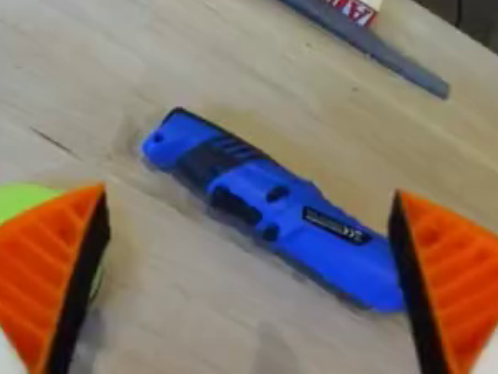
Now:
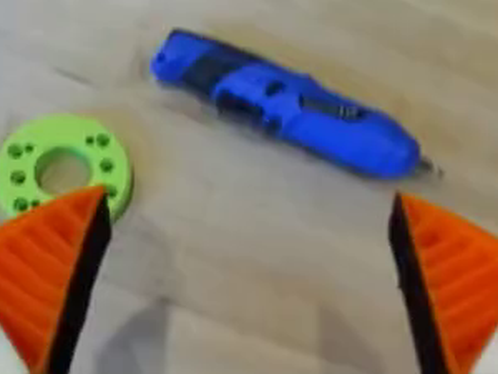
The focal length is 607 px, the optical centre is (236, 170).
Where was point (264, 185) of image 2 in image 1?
[247, 298]
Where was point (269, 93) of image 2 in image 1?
[271, 198]
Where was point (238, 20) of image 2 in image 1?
[240, 107]
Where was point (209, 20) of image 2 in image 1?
[210, 102]
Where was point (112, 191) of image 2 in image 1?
hidden
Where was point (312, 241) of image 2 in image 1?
[292, 372]
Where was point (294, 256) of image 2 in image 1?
out of view
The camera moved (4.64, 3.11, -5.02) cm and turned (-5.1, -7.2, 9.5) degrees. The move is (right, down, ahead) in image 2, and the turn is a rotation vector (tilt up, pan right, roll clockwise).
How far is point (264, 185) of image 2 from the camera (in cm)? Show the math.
Same point in image 1: (247, 298)
Lens distortion: small
Corrected for the turn = (247, 298) rotated by (5.1, 7.2, -9.5) degrees = (339, 234)
Shift in x = 339 - 264 = 75 px
Pixels from centre = 339 - 236 = 103 px
Depth = (focal length * move right - pixels from centre * move ahead) / shift = (607 * 4.64 - 103 * (-5.02)) / 75 = (2816.48 - (-517.06)) / 75 = 3333.54 / 75 = 44.4 cm
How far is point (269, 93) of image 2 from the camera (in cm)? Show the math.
Same point in image 1: (271, 198)
Lens distortion: small
Corrected for the turn = (271, 198) rotated by (5.1, 7.2, -9.5) degrees = (348, 131)
Shift in x = 348 - 269 = 79 px
Pixels from centre = 348 - 236 = 112 px
Depth = (focal length * move right - pixels from centre * move ahead) / shift = (607 * 4.64 - 112 * (-5.02)) / 79 = (2816.48 - (-562.24)) / 79 = 3378.72 / 79 = 42.8 cm
